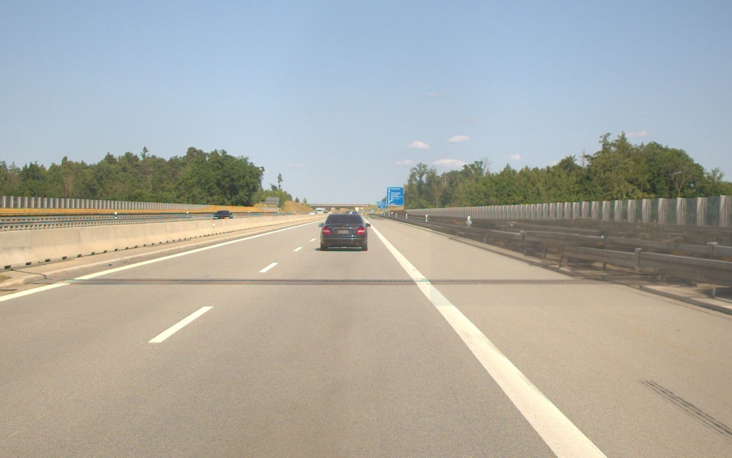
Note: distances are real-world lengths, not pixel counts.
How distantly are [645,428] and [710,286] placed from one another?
16.0m

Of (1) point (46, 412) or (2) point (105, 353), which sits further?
(2) point (105, 353)

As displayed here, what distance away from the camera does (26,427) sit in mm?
9877

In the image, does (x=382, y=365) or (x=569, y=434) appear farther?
(x=382, y=365)

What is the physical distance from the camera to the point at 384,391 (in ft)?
39.0

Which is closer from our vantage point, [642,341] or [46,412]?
[46,412]

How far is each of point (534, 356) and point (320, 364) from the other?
2.27m

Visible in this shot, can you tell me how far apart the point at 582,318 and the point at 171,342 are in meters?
6.22

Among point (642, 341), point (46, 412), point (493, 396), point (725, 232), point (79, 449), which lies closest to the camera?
point (79, 449)

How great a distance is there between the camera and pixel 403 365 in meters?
13.9

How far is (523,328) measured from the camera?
1808 cm

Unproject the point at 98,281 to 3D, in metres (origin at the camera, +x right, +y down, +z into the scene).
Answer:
(-5.48, 1.06, 28.93)

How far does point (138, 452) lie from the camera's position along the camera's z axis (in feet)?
28.9

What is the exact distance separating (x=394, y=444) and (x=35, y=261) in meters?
24.6

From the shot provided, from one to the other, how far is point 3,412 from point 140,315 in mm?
9610

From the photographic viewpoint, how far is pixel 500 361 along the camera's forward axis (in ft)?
46.8

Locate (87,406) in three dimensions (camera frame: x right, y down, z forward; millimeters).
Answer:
(-2183, 1379, 11060)

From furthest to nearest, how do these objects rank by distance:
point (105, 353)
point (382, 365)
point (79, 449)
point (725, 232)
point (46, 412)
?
1. point (725, 232)
2. point (105, 353)
3. point (382, 365)
4. point (46, 412)
5. point (79, 449)

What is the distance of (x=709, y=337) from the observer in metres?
16.9

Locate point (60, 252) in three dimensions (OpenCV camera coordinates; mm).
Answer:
(-7721, 589, 35699)

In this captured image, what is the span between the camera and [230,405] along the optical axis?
10991mm

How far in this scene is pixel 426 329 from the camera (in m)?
17.8

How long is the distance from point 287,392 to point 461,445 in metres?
2.84
